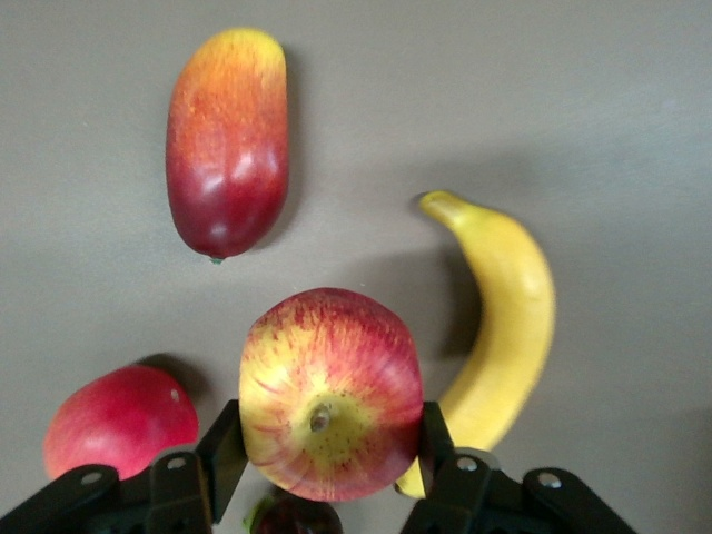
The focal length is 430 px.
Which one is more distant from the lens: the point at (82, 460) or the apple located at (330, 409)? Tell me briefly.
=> It's the point at (82, 460).
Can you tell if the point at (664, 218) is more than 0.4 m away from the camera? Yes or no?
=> no
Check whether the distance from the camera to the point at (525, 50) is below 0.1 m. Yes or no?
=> no
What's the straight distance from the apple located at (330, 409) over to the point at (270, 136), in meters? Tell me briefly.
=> It's about 0.147 m.
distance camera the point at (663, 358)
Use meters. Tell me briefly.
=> About 0.277 m from the camera.
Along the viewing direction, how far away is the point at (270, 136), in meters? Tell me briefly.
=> It's roughly 0.222 m from the lens.
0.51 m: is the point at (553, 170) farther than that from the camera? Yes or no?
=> no
